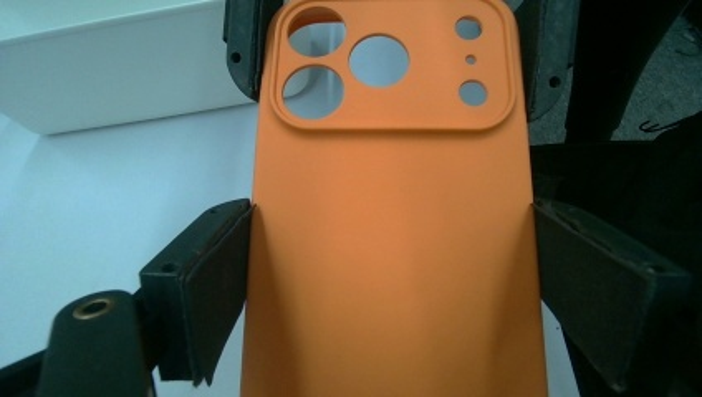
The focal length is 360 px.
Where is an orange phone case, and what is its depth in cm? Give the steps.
Position in the image: (393, 306)
Opposite edges: (254, 198), (530, 198)
Apparent size = 530 - 254 = 276 px
Physical size: about 6.8 cm
Distance = focal length * physical size / apparent size = 360 * 6.8 / 276 = 8.9 cm
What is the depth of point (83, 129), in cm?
32.0
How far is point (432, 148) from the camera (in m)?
0.09
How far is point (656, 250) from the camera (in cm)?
21.2
